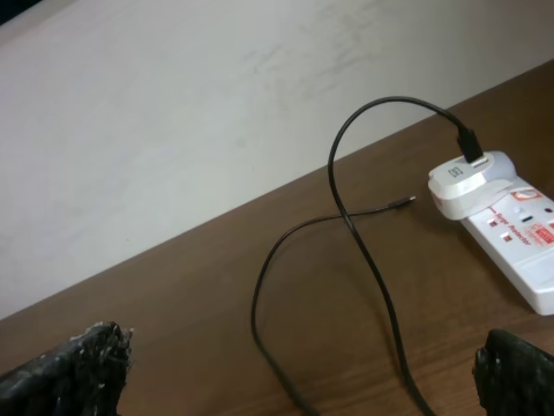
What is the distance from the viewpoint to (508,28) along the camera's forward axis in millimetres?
523

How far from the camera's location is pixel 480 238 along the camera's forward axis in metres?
0.30

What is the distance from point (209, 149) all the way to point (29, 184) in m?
0.30

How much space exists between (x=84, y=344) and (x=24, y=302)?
798mm

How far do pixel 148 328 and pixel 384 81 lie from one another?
47.7 cm

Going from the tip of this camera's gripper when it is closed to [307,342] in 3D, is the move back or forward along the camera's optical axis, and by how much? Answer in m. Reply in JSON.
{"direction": "forward", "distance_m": 0.232}

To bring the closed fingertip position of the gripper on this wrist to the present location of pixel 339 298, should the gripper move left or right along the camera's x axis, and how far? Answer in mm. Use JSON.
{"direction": "right", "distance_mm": 53}

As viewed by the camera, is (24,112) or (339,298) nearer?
(339,298)

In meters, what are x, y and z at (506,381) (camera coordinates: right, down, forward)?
(0.052, 0.039, 0.080)

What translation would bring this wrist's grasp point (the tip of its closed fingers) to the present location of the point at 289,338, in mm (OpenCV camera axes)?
(4, 84, 248)

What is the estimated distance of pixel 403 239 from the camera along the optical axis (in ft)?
1.23

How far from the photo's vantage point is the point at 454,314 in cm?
27.6

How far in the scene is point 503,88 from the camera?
541 mm

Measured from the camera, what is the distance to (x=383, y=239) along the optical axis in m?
0.39

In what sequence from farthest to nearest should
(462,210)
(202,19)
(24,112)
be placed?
1. (24,112)
2. (202,19)
3. (462,210)

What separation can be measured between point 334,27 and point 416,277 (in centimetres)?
38.0

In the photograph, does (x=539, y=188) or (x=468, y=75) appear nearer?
(x=539, y=188)

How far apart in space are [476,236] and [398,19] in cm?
36.3

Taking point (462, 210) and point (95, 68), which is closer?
point (462, 210)

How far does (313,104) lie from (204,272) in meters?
0.30

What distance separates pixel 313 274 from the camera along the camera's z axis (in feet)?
1.31

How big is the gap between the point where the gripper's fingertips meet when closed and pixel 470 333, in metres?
0.22

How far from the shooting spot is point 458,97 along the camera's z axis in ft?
1.86

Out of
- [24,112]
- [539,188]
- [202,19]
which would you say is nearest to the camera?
[539,188]

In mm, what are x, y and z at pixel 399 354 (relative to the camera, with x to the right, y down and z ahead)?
(91, 108, 271)

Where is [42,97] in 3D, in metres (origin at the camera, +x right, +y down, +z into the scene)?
(-0.342, -0.161, 0.572)

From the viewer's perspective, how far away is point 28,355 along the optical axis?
0.58 metres
